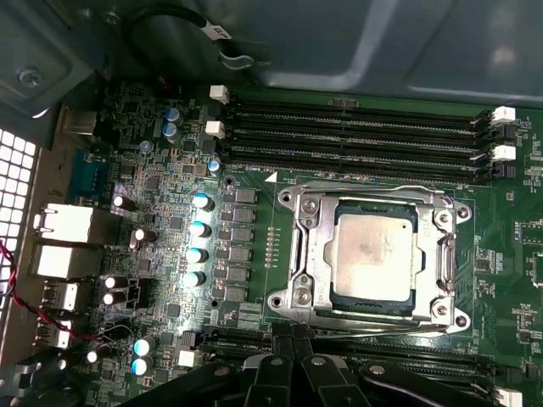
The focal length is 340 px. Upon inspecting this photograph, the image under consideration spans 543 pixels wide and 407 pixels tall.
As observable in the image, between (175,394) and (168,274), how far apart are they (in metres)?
0.095

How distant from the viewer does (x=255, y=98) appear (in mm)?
191

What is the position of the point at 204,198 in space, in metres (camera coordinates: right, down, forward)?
(-0.035, -0.005, 0.176)

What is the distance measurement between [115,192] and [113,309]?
64mm

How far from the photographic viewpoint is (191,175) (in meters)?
0.187

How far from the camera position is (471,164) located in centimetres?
17.8

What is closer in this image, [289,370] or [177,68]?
[289,370]

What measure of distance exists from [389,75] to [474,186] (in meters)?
0.076

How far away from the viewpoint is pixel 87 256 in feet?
0.549

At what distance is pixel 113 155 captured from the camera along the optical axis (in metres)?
0.190

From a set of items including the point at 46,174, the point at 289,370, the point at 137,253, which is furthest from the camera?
the point at 137,253

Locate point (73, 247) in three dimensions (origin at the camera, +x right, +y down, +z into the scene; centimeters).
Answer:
(-9.3, 1.8, 15.7)

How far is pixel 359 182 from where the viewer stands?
0.182m

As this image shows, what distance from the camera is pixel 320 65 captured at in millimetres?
176

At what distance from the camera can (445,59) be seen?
6.13 inches

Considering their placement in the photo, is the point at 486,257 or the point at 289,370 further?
the point at 486,257

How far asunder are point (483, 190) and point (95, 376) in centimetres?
22.8

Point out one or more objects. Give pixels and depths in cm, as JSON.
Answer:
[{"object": "cpu cover", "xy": [316, 254], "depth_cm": 17.1}]
